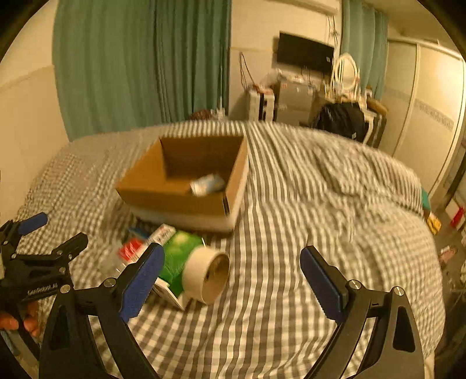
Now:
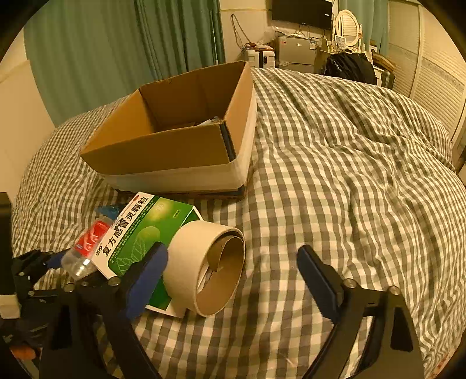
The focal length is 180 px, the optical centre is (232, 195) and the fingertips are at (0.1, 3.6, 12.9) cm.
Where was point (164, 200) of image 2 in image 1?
[182, 233]
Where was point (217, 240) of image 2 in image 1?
[214, 259]
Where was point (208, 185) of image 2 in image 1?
[209, 226]
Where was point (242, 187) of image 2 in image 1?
[231, 230]
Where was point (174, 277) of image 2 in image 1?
[188, 278]
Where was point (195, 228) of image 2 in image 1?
[201, 251]
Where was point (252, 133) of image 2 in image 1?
[243, 191]
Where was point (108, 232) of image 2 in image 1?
[143, 247]
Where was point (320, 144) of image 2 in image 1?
[293, 199]
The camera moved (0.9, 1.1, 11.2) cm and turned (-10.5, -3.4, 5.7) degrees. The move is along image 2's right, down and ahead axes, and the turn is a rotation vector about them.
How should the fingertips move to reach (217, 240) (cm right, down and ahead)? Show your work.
Same point in image 1: (214, 259)
Lens distortion: too large to triangulate
Depth by eye ≈ 12.9 cm
Right of the camera = (x − centre x) × depth / focal length = (217 − 232) × 12.9 / 180 = -1.1 cm
Down from the camera = (y − centre y) × depth / focal length = (240 − 195) × 12.9 / 180 = 3.2 cm
Offset = (right, down, depth) − fingertips = (-1.1, 3.2, 12.9) − (0.1, 3.6, 12.9) = (-1.2, -0.4, 0.0) cm
Between the fingers? yes
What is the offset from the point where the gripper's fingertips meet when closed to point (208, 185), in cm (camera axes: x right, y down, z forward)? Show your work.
Same point in image 1: (209, 226)
Lens distortion: too large to triangulate
Depth by eye ≈ 19.2 cm
Right of the camera = (x − centre x) × depth / focal length = (208 − 232) × 19.2 / 180 = -2.6 cm
Down from the camera = (y − centre y) × depth / focal length = (185 − 195) × 19.2 / 180 = -1.1 cm
Offset = (right, down, depth) − fingertips = (-2.6, -1.1, 19.2) − (0.1, 3.6, 12.9) = (-2.7, -4.7, 6.3) cm
Between the fingers? no
